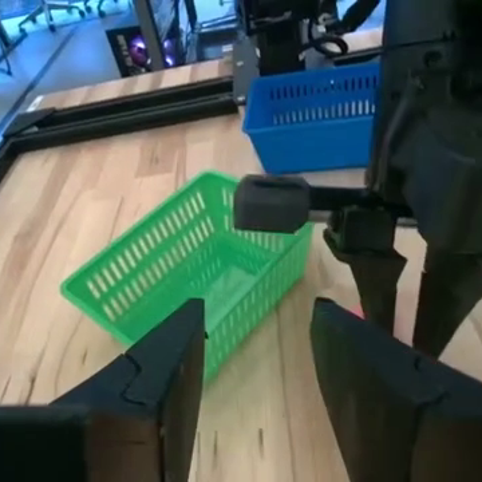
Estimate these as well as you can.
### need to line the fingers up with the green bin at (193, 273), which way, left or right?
My answer: left.

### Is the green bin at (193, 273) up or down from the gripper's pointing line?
It's down in the gripper's frame.

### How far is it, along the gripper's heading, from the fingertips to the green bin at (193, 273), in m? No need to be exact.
That'd be 0.23 m.

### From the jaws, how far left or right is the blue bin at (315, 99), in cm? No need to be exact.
I'd say 9 cm to the right.

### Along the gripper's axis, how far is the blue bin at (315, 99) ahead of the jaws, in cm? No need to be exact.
Approx. 39 cm.

